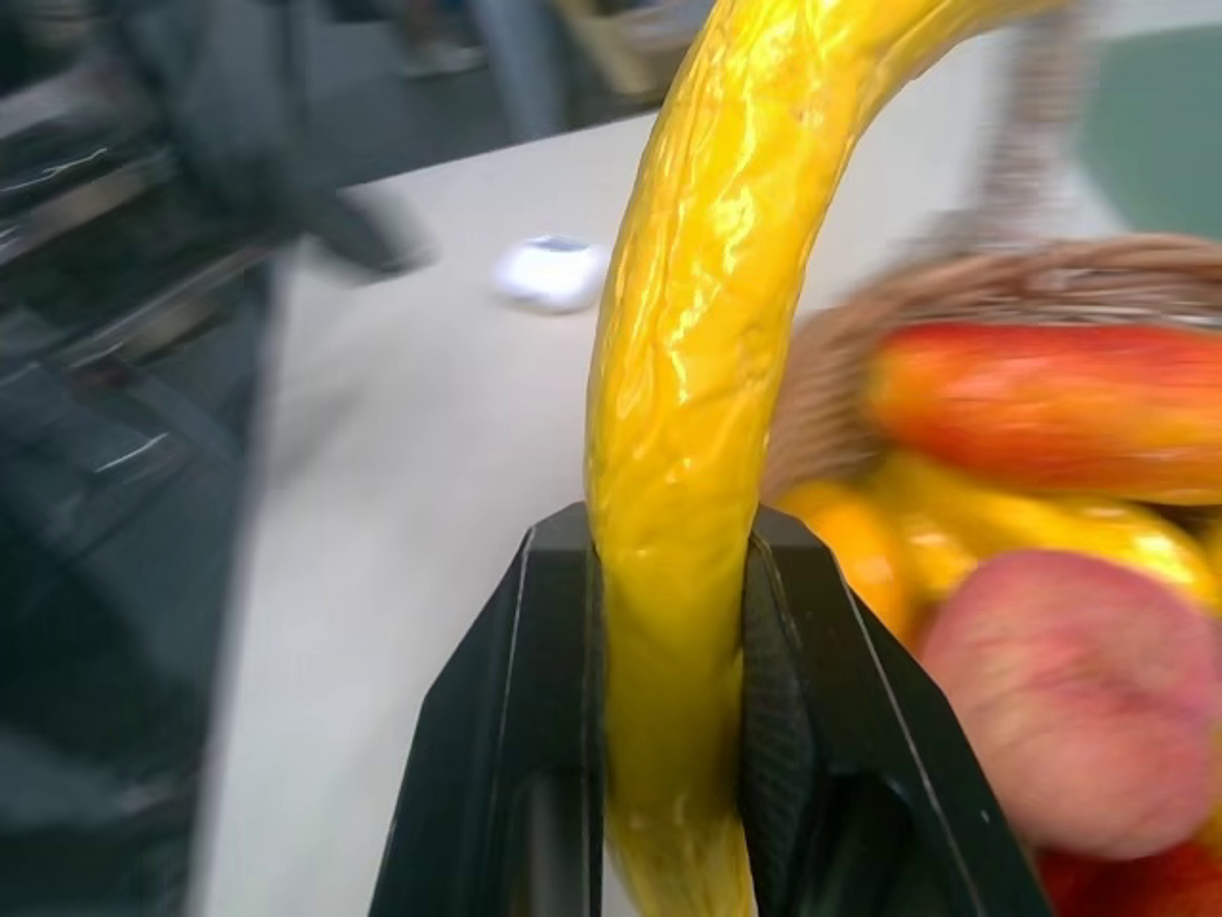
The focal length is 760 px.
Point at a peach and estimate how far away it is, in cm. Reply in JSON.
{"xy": [1072, 663], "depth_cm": 15.3}
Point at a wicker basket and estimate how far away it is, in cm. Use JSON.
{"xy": [1016, 277], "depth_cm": 20.6}
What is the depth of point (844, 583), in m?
0.07
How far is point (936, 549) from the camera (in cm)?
21.3
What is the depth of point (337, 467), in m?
0.36
